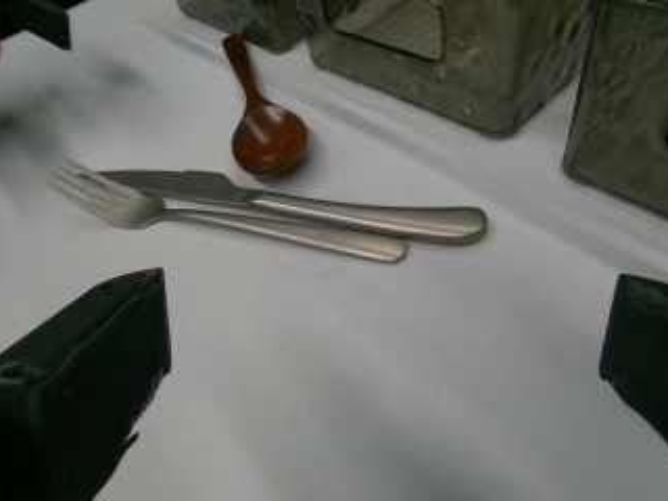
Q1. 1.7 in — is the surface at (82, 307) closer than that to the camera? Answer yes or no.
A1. No.

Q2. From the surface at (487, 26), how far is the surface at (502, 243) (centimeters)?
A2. 8.8 cm

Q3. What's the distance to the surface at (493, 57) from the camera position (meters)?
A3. The depth is 0.191 m.

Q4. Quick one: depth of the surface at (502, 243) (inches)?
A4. Around 7.2 in.

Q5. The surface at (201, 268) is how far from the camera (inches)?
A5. Its depth is about 8.3 in.

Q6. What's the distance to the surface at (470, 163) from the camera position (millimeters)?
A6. Estimated at 215 mm.

